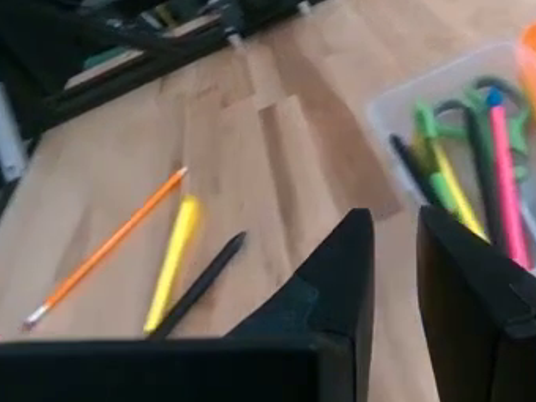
Operator question: is the orange pencil near (169, 185) to the gripper's left in this view?
Yes
Need the left-right offset of the yellow pen near (186, 218) wrt the fingertips.
Left: 14.0 cm
How far from the camera would you say the yellow pen near (186, 218) is?
42.6 cm
Would the gripper still be short of the orange pencil near (169, 185) after advancing 50 cm in the direction it points?
No
